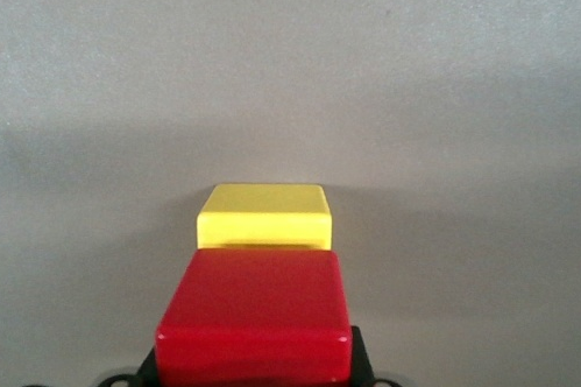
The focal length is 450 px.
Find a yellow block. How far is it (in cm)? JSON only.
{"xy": [245, 215], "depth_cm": 16.9}
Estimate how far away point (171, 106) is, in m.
0.208
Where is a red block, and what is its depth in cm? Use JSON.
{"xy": [255, 336], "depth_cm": 11.6}
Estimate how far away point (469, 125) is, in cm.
20.7
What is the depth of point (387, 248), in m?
0.223
